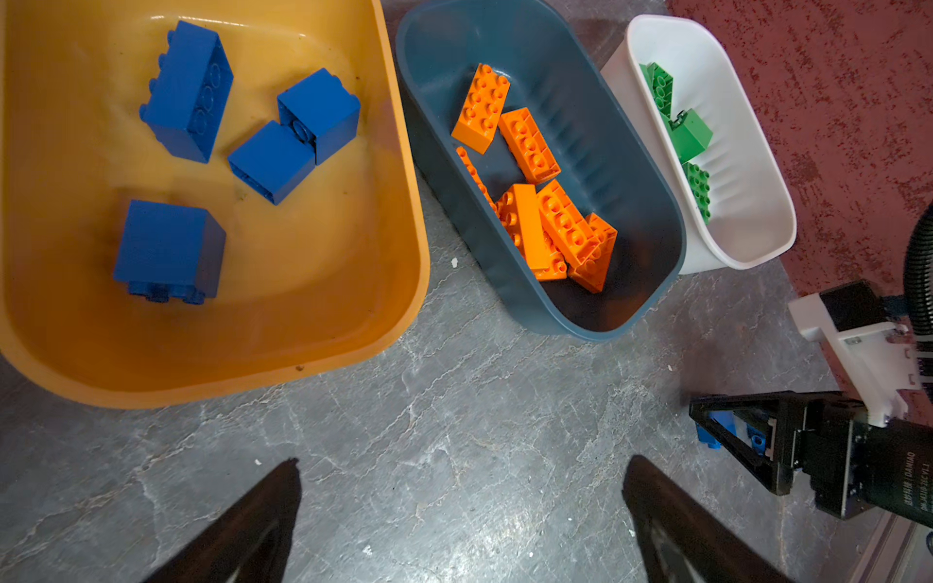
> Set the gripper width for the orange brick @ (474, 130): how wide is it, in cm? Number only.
3.1
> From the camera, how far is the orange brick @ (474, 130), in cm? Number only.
26.5
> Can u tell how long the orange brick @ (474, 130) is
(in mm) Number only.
66
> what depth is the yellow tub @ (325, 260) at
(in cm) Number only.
21.8
